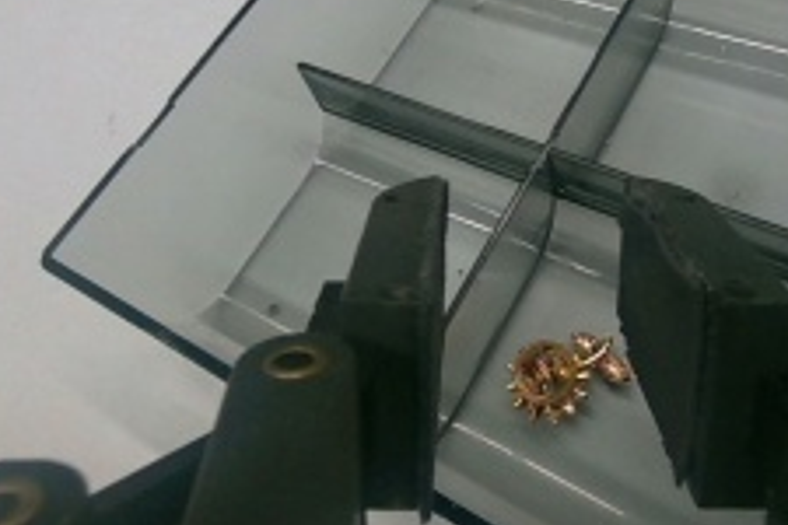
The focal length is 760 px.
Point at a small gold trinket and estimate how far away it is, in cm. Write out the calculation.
Pixel: (565, 372)
Endpoints: (562, 340), (576, 416)
Size in the image = √((576 − 562)² + (416 − 340)²) = 77 px
True size ≈ 1.3 cm
Distance from the camera = focal length × true size / size in the image = 760 × 1.3 / 77 = 12.8 cm
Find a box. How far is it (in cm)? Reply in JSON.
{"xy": [253, 197], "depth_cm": 16.4}
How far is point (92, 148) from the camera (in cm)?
20.2
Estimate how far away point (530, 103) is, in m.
0.174
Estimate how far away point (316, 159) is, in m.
0.178
